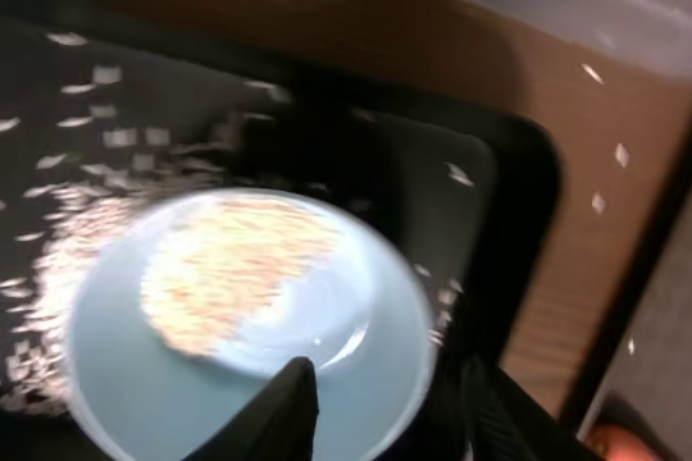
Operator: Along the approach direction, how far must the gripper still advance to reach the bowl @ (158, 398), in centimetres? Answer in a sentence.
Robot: Along the gripper's pointing direction, the bowl @ (158, 398) lies ahead of the fingertips by 4.8 centimetres.
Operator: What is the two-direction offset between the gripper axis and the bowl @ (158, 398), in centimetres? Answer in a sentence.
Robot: The alignment correction needed for the bowl @ (158, 398) in the gripper frame is 9.2 centimetres left and 6.2 centimetres down.
